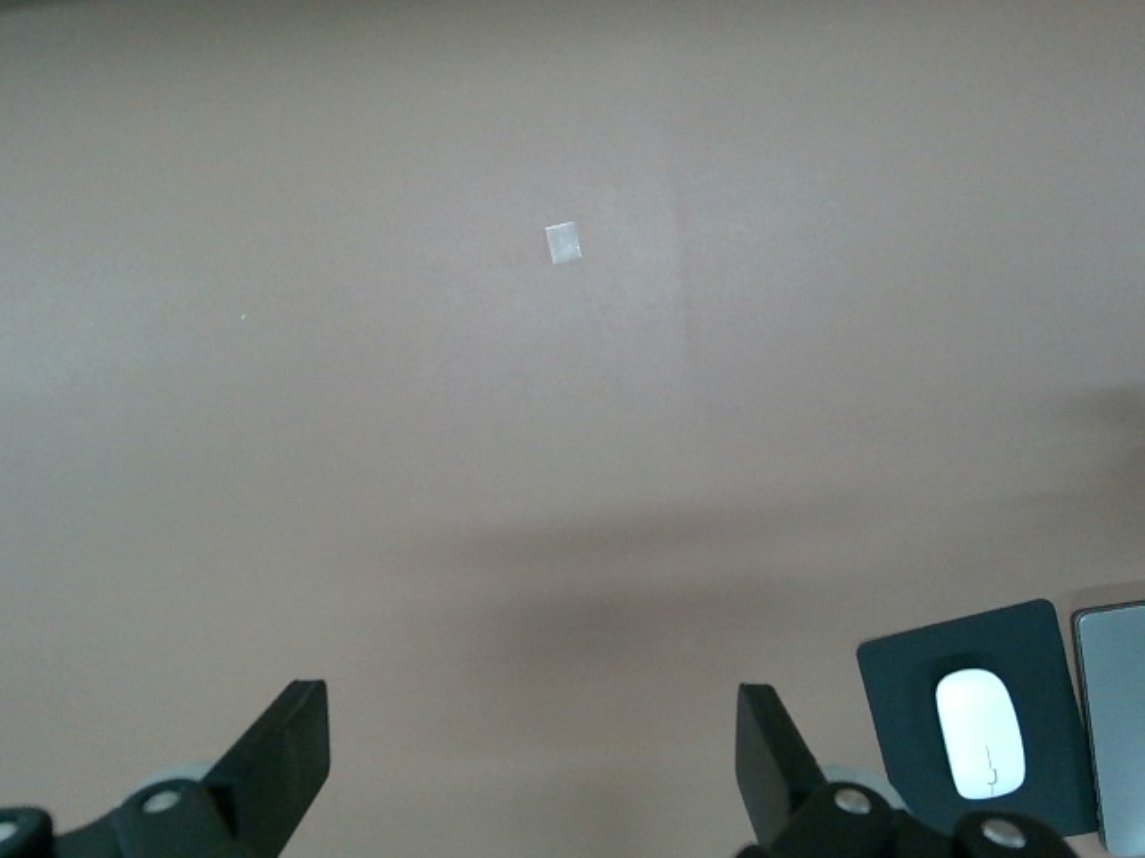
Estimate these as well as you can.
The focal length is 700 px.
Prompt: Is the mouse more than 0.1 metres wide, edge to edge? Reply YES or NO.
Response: NO

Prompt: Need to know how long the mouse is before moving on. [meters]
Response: Somewhere around 0.107 metres.

